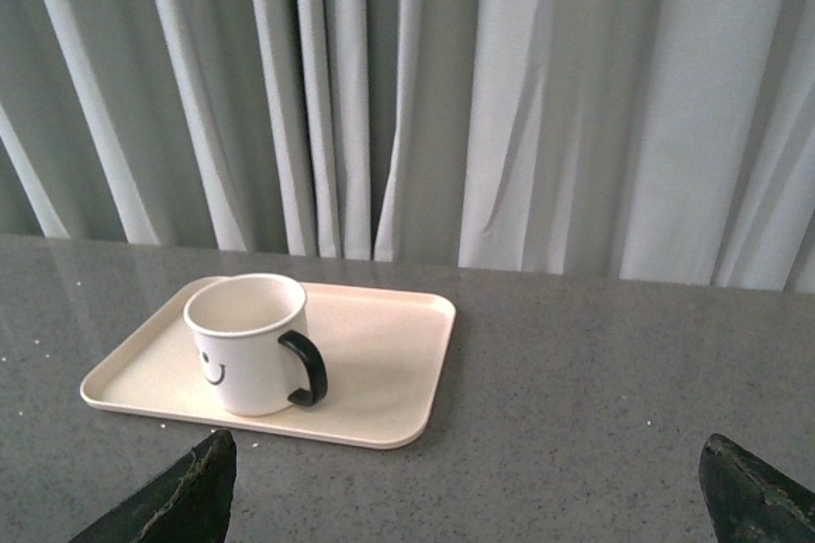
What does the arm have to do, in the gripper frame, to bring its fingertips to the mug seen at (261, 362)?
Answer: 13.3 cm to the left / 17.1 cm down / 28.1 cm forward
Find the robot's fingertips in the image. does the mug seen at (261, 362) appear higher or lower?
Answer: higher
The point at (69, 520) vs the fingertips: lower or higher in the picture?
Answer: lower
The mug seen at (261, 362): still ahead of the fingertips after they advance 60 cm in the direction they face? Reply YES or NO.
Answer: NO
